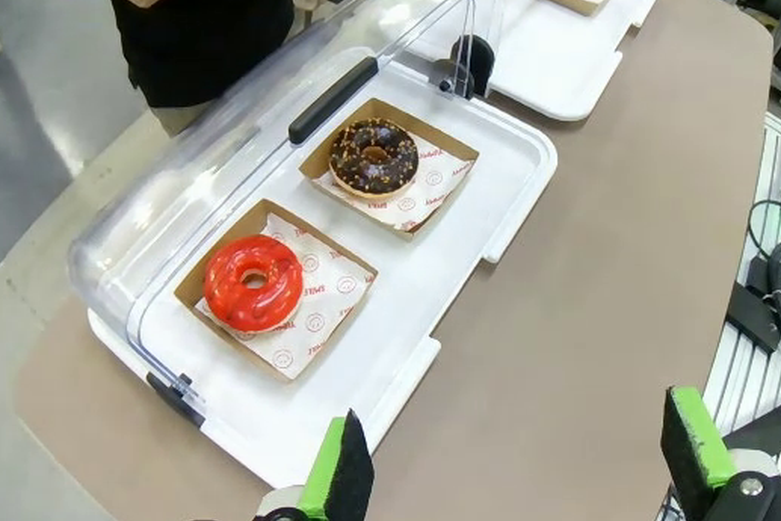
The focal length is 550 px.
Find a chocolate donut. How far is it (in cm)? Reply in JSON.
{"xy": [372, 162], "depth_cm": 54.5}
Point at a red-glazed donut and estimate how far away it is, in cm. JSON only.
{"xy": [245, 307], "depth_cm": 44.1}
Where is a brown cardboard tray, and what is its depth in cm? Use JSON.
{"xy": [376, 109], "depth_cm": 59.0}
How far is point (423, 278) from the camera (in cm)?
51.8
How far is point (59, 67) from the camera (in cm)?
149.0
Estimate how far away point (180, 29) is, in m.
0.624
